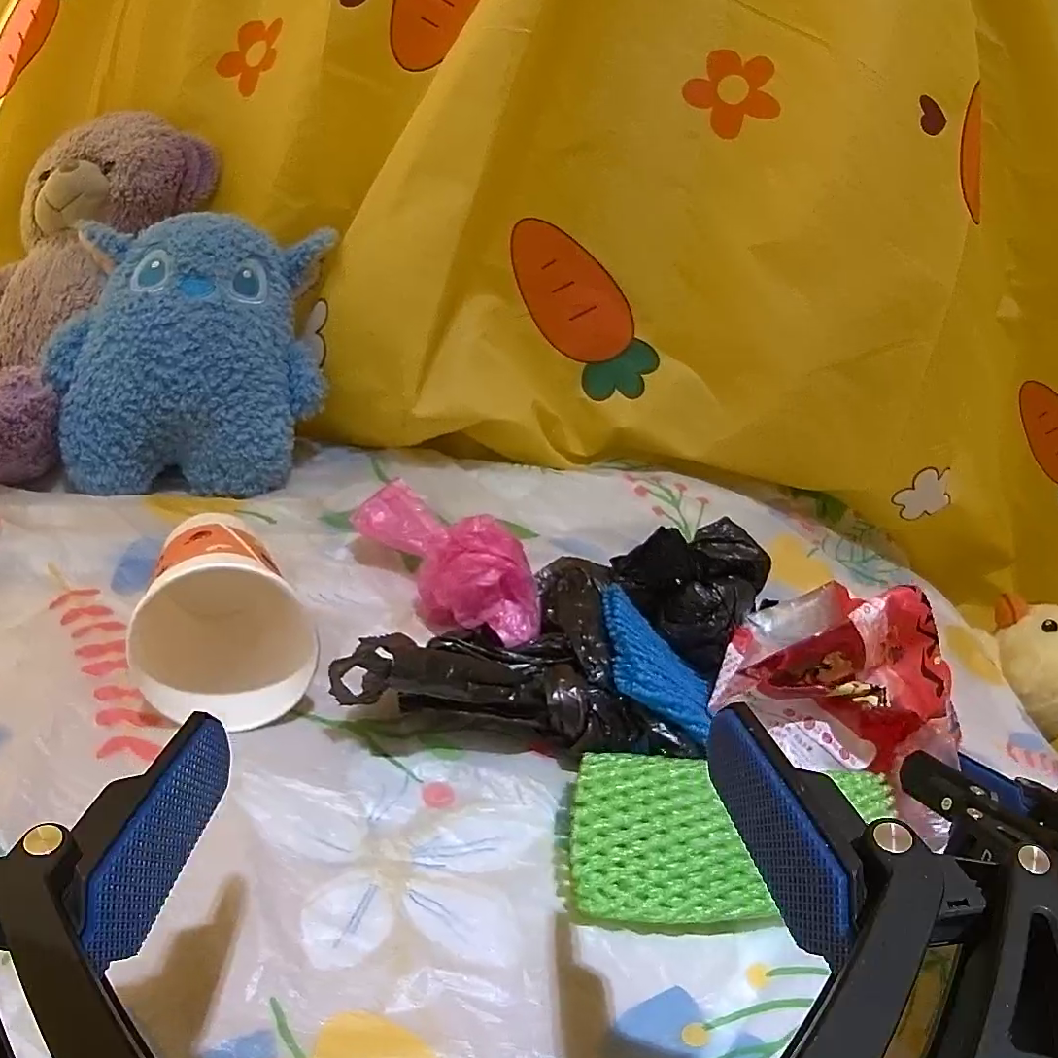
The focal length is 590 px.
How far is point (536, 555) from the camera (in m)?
0.369
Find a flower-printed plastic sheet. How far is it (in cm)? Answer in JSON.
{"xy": [365, 979], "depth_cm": 13.6}
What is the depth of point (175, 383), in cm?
32.2
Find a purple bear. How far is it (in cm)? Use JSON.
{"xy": [127, 173], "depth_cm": 35.2}
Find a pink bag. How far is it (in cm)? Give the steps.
Position in the image: (473, 576)
Edges: (418, 592), (505, 527)
Apparent size = sqrt((505 - 418)^2 + (592 - 527)^2) = 109 px
Real size: about 5.3 cm
Distance from the camera = focal length * real size / apparent size = 590 * 5.3 / 109 = 28.7 cm
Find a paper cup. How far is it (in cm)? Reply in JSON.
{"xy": [224, 641], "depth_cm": 20.4}
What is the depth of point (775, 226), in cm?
34.2
